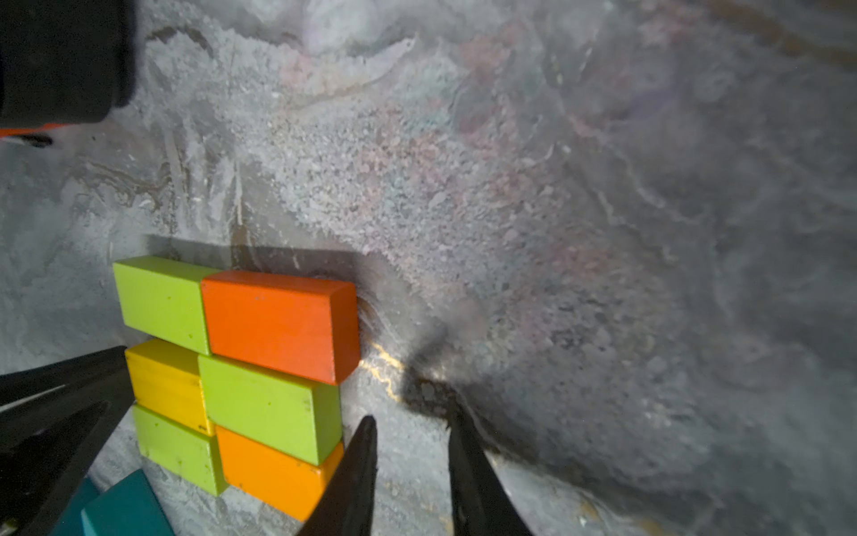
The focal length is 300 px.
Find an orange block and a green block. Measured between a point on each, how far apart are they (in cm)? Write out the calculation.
Orange block: at (281, 322), depth ≈ 9.7 cm
Green block: at (278, 408), depth ≈ 10.6 cm
Gap across the image ≈ 3.0 cm
Depth gap = 10.6 - 9.7 = 0.9 cm
Distance = sqrt(gap across the image^2 + depth gap^2) = sqrt(3.0^2 + 0.9^2) = 3.1 cm
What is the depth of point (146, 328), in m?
0.130
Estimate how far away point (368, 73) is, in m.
0.087
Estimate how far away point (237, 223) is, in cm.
11.8
